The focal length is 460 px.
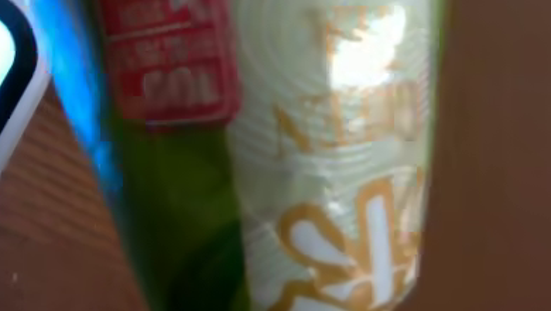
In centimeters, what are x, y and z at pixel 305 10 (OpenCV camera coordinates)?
(0.4, -1.7, 5.4)

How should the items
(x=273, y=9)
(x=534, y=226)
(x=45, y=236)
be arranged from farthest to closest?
(x=534, y=226), (x=45, y=236), (x=273, y=9)

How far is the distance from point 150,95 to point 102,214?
8.73 inches

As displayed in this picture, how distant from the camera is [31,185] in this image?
222mm

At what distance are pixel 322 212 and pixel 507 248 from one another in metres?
0.422

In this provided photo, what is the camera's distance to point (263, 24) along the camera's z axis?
0.053 m

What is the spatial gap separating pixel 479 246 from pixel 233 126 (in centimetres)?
41.9

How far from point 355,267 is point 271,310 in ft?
0.040

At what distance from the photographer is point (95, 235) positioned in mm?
251

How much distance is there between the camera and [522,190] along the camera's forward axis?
33.7 centimetres

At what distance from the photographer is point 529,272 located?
1.507 feet

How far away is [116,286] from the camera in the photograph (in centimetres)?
25.6

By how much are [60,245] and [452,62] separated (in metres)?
0.222

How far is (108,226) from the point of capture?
26.1cm

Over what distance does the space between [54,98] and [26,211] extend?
0.064 metres

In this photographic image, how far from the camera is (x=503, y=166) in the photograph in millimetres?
313

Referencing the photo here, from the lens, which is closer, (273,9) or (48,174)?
(273,9)

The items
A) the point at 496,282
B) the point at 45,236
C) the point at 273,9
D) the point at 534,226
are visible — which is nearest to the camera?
the point at 273,9

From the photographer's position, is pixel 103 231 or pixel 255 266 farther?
pixel 103 231

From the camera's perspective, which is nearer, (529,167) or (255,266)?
(255,266)

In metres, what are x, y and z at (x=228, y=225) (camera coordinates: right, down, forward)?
(-0.006, 0.009, 0.058)

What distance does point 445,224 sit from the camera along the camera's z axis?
0.386 metres

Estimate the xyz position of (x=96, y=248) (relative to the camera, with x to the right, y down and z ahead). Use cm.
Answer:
(-9.7, 5.0, 25.0)
